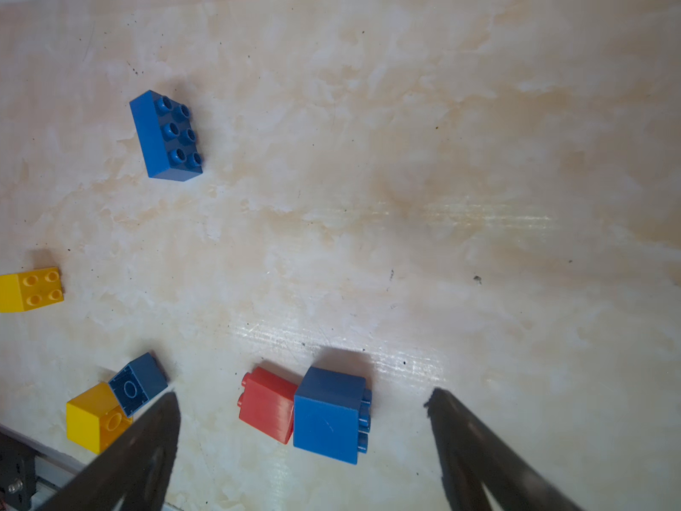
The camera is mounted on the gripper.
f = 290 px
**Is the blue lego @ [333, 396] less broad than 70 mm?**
Yep.

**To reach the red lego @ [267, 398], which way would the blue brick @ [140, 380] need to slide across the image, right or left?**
right

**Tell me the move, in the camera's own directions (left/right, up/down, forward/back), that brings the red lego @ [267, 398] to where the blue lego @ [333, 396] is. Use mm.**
42 to the right / 14 up / 26 back

